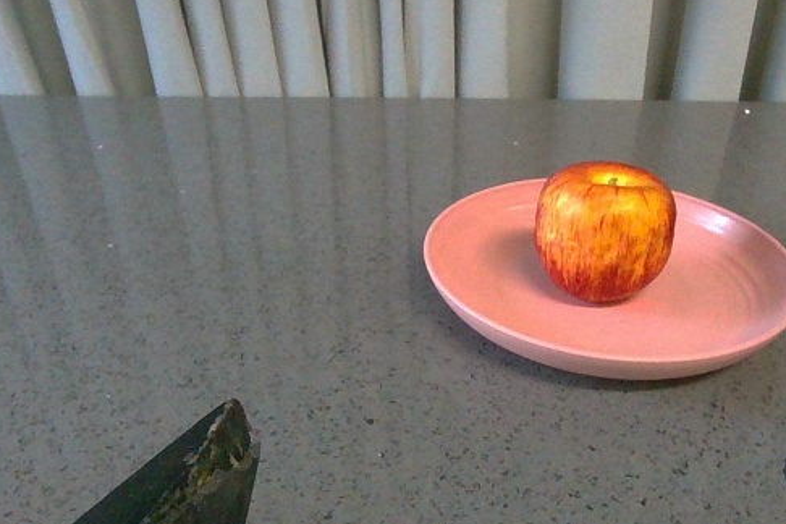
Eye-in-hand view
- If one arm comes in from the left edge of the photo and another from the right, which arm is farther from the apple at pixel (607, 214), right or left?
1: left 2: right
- 1
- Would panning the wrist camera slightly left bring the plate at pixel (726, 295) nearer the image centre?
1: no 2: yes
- 1
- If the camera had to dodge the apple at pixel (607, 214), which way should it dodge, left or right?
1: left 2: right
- 1
